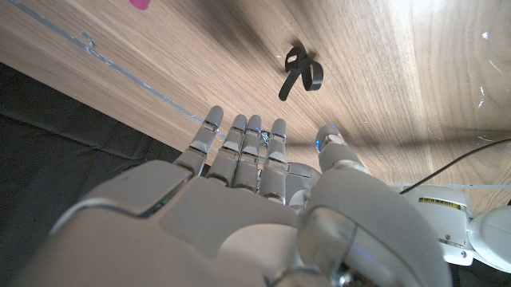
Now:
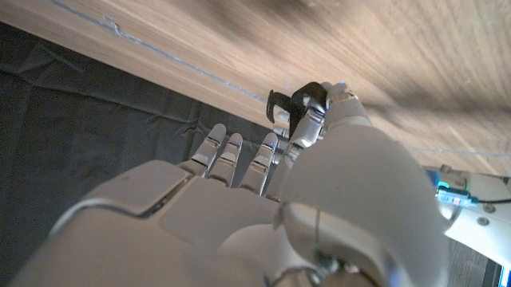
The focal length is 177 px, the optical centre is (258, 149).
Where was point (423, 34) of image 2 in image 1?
[340, 86]
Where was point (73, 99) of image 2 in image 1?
out of view
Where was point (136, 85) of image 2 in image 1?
[75, 112]
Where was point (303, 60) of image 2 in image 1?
[266, 98]
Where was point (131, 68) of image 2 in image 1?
[78, 91]
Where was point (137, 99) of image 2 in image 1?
[72, 126]
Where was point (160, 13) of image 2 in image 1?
[151, 41]
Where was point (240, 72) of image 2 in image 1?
[210, 105]
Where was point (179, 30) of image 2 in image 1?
[163, 58]
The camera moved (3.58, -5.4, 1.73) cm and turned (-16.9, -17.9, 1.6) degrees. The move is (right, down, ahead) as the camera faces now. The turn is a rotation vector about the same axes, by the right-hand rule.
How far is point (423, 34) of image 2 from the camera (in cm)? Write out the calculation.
Same point in image 1: (340, 86)
Lens distortion: small, but non-square pixels can throw off triangulation
Depth by eye ≈ 13.5 cm
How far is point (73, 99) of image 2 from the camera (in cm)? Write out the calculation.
Same point in image 1: out of view, so can't triangulate
Depth by eye ≈ 46.0 cm
